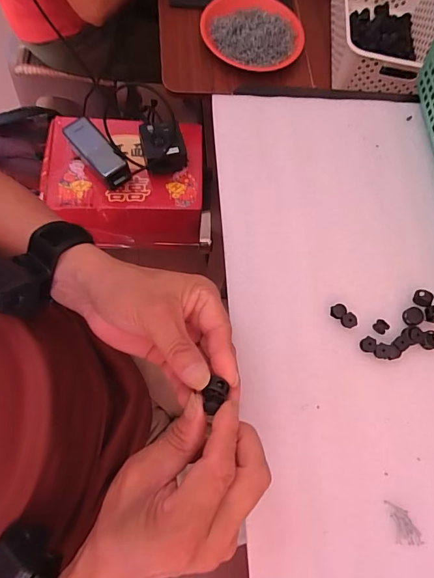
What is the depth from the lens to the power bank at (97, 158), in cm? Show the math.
Edge pixels: (70, 122), (126, 182)
True span parallel to the image plane ≈ 14.8 cm
Span in pixels = sqrt((126 - 70)^2 + (182 - 122)^2) = 82 px
Focal length ≈ 390 px
Distance = focal length * true span / span in pixels = 390 * 14.8 / 82 = 70.4 cm
